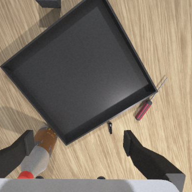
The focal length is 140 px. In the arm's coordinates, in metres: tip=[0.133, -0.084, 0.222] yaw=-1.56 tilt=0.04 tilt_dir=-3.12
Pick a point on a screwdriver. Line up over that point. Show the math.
Screwdriver: at (146, 106)
Spot straight below the gripper: (84, 85)
Gap right in the image ≈ 0.174 m
Gap up in the image ≈ -0.059 m
Image right, in the arm's axes = (cos(yaw), sin(yaw)) = (cos(-1.56), sin(-1.56)) = (0.011, -1.000)
Image up, in the arm's axes = (-sin(yaw), cos(yaw)) = (1.000, 0.011)
Move = gap right · image right + gap up · image up = 0.174 · (0.011, -1.000) + (-0.059) · (1.000, 0.011) = (-0.057, -0.175) m
New position = tip + move = (0.133, -0.084) + (-0.057, -0.175) = (0.076, -0.259) m
Distance to move = √((-0.057)² + (-0.175)²) = 0.184 m
Lined up before the move (within 0.02 m)? 0.184 ≥ 0.02, so no
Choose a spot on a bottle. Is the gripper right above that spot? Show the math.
Bottle: at (39, 153)
Spot straight below the gripper: (84, 85)
Gap right in the image ≈ -0.101 m
Gap up in the image ≈ -0.132 m
Image right, in the arm's axes = (cos(yaw), sin(yaw)) = (cos(-1.56), sin(-1.56)) = (0.011, -1.000)
Image up, in the arm's axes = (-sin(yaw), cos(yaw)) = (1.000, 0.011)
Move = gap right · image right + gap up · image up = -0.101 · (0.011, -1.000) + (-0.132) · (1.000, 0.011) = (-0.133, 0.100) m
New position = tip + move = (0.133, -0.084) + (-0.133, 0.100) = (0.000, 0.016) m
Distance to move = √((-0.133)² + 0.100²) = 0.166 m
Lined up (within 0.02 m)? 0.166 ≥ 0.02, so no
